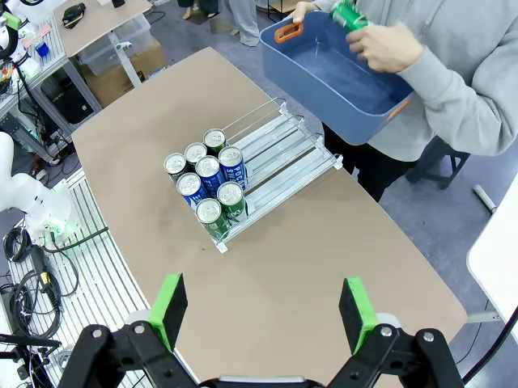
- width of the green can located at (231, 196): 4.9 cm
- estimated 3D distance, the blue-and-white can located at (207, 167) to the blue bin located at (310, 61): 33.9 cm
